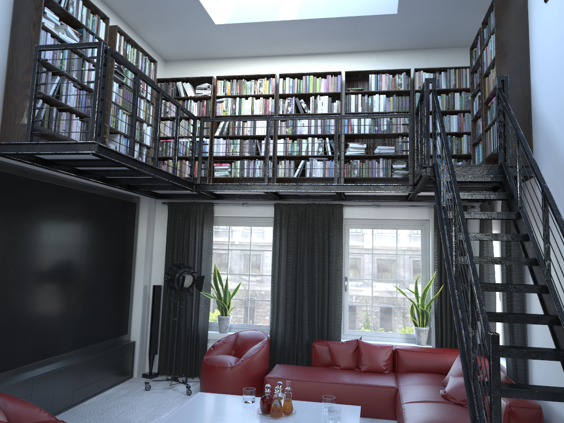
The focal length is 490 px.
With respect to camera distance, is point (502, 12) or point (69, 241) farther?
point (69, 241)

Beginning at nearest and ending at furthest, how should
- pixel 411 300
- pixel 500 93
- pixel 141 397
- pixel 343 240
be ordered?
pixel 500 93 → pixel 141 397 → pixel 411 300 → pixel 343 240

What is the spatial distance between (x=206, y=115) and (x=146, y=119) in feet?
3.08

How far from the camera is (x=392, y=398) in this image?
202 inches

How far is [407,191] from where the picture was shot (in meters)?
5.51

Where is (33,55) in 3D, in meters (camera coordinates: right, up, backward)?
(-2.06, 1.13, -4.06)

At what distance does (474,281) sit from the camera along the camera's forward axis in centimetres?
261

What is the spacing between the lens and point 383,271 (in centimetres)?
651

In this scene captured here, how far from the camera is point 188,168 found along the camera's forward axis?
6775mm

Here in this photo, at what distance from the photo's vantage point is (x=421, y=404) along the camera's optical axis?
4.43 m

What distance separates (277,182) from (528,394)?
4.39 meters

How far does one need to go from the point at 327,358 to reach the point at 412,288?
57.9 inches

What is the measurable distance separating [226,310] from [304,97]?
3.10 meters

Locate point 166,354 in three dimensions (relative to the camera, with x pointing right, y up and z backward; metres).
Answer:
(-1.57, -2.22, -6.66)

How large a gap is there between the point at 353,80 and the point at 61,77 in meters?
3.79

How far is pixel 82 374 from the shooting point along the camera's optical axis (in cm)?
538

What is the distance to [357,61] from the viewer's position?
22.3 feet

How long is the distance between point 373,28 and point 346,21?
405 millimetres

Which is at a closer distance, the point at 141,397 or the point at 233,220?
the point at 141,397

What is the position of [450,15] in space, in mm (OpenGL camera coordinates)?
(1975, 2068, -5728)

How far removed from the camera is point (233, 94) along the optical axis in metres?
6.79

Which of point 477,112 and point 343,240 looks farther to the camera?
point 343,240

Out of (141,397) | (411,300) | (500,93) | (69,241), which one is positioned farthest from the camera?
(411,300)
